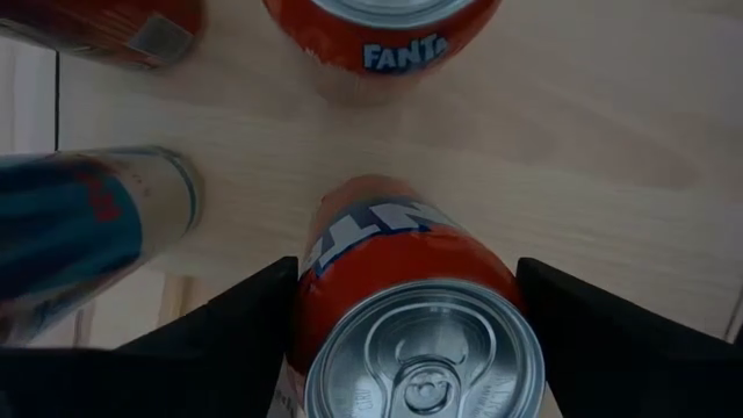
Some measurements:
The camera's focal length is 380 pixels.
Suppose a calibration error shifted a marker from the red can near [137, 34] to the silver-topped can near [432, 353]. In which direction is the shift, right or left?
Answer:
Right
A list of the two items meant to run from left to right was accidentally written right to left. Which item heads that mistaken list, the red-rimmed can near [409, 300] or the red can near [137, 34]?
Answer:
The red-rimmed can
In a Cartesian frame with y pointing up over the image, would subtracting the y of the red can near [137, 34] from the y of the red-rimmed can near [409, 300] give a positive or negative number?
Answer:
Negative
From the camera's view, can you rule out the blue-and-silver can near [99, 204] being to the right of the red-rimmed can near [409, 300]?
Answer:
Yes
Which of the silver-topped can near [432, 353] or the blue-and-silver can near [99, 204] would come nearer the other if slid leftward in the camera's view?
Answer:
The silver-topped can
